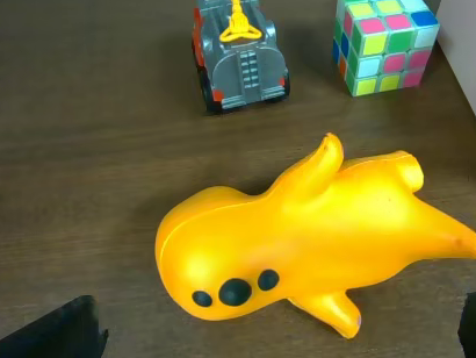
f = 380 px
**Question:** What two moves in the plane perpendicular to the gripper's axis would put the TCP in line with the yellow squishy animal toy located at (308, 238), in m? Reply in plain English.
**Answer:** The in-plane displacement from the gripper axis to the yellow squishy animal toy located at (308, 238) amounts to 0.010 meters right and 0.022 meters down.

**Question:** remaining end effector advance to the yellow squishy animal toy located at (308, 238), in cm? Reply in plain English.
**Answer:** The approach depth from the fingertips to the yellow squishy animal toy located at (308, 238) is about 6.6 centimeters.

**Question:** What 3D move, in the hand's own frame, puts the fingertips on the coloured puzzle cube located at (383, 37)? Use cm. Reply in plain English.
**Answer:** In the gripper's frame, the offset from the fingertips to the coloured puzzle cube located at (383, 37) is 6.5 centimeters right, 4.8 centimeters up and 19.7 centimeters forward.

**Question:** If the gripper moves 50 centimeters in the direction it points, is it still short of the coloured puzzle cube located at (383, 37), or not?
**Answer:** No.

